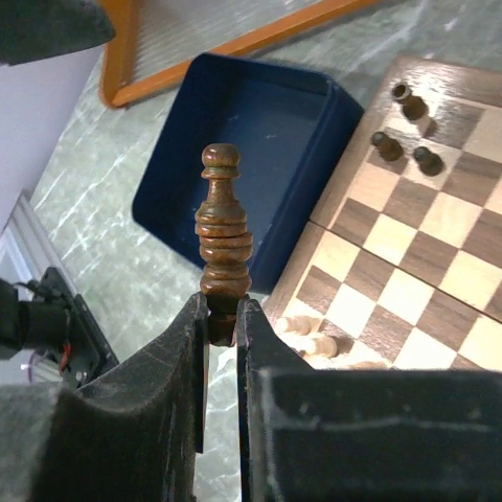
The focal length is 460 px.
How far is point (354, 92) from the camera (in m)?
0.394
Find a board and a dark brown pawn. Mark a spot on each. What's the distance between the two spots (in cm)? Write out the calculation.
Board: pixel (438, 274), depth ≈ 29.6 cm
Dark brown pawn: pixel (220, 217), depth ≈ 13.5 cm
Gap across the image ≈ 13.6 cm
Depth gap = 29.6 - 13.5 = 16.1 cm
Total distance = √(gap across the image² + depth gap²) = √(13.6² + 16.1²) = 21.1 cm
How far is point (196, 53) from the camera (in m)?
0.532
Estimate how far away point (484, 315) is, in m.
0.275
